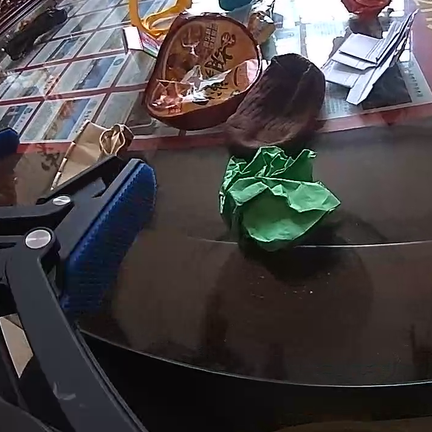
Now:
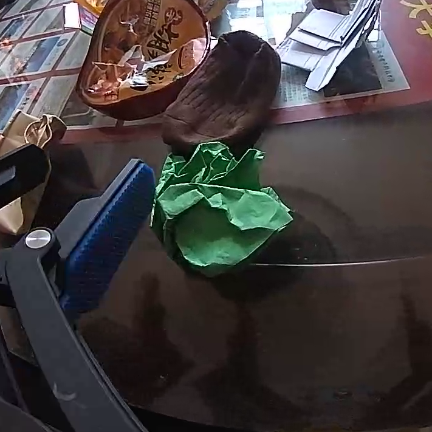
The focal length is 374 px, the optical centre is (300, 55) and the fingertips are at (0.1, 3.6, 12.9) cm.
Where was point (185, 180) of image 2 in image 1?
[250, 175]
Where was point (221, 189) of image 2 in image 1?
[281, 181]
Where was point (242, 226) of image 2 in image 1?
[299, 209]
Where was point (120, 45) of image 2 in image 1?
[182, 65]
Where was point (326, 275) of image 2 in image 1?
[365, 253]
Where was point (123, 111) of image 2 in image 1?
[185, 122]
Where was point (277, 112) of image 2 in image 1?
[322, 123]
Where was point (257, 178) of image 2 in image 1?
[311, 172]
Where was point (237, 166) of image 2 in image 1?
[293, 164]
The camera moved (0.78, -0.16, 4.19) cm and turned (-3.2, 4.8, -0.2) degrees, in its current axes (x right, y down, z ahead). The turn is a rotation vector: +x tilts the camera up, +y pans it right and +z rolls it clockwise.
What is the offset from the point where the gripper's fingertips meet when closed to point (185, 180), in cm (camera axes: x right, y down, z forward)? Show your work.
In image 1: (250, 175)
Lens distortion: too large to triangulate
Depth ≈ 17.0 cm
Right of the camera ≈ -5.7 cm
Down from the camera ≈ 6.1 cm
From the fingertips = (right, down, depth) - fingertips = (-5.7, 6.1, 17.0) - (0.1, 3.6, 12.9) = (-5.8, 2.5, 4.1) cm
Between the fingers? no
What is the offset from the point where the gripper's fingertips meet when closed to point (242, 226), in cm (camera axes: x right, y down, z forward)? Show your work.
In image 1: (299, 209)
Lens distortion: too large to triangulate
Depth ≈ 14.0 cm
Right of the camera ≈ -2.4 cm
Down from the camera ≈ 7.0 cm
From the fingertips = (right, down, depth) - fingertips = (-2.4, 7.0, 14.0) - (0.1, 3.6, 12.9) = (-2.5, 3.4, 1.1) cm
Between the fingers? no
